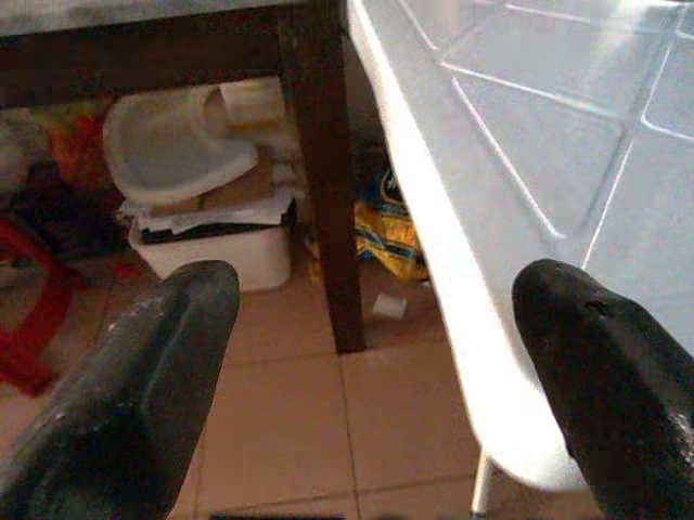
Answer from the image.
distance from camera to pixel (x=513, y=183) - 16.9 cm.
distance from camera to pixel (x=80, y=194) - 100.0 cm.
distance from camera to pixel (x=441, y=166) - 18.3 cm.
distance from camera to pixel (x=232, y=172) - 89.2 cm.
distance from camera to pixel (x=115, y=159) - 89.5 cm.
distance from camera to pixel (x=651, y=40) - 24.0 cm.
